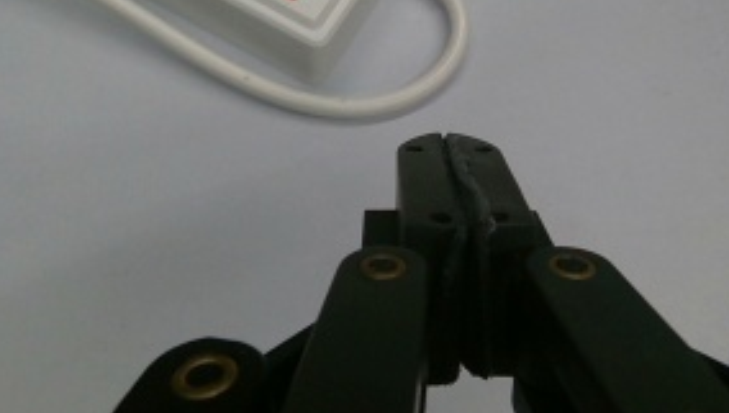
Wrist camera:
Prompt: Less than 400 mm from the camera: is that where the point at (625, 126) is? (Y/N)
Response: Y.

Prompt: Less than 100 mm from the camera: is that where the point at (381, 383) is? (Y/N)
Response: Y.

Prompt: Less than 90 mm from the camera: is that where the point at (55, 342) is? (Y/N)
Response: N.

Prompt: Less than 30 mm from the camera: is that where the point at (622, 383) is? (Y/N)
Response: N.

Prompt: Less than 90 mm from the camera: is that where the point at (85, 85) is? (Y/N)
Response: N.

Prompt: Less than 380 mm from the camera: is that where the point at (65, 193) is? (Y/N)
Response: Y.

